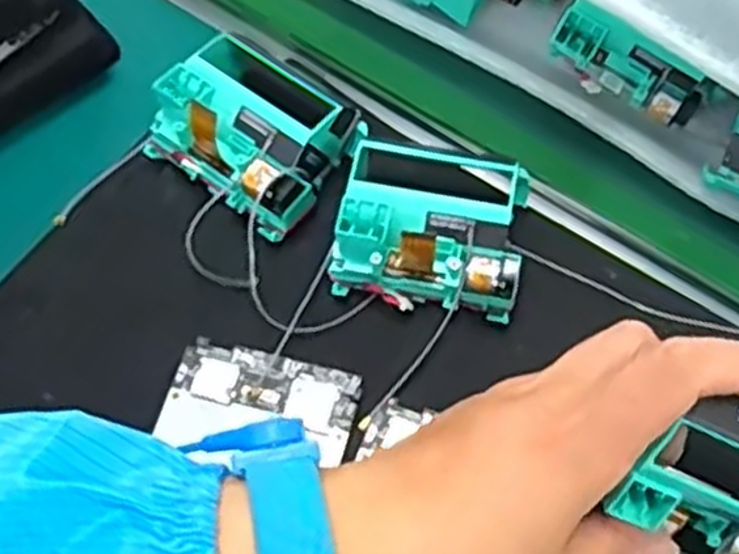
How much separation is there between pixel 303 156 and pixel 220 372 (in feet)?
0.28

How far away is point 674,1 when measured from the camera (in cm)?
34.9

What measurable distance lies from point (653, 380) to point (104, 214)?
23.3cm

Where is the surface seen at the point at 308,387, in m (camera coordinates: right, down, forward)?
(-0.021, 0.040, 0.350)

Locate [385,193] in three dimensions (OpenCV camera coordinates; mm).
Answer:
(7, -31, 344)

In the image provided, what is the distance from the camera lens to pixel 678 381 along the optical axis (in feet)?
0.86

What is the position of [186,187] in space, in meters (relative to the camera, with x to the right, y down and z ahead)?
(-0.074, -0.037, 0.396)

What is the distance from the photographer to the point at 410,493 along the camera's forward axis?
10.56 inches

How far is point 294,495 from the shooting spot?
271 mm

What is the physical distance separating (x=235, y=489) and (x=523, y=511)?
0.266 feet

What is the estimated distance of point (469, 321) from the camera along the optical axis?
0.36m

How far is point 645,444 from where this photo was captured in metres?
0.27

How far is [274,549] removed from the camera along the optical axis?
26.0 cm

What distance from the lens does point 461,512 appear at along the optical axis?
0.861 feet

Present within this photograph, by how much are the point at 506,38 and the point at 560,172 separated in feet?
0.22

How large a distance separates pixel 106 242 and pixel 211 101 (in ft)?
0.23

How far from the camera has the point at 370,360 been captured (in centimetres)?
35.7
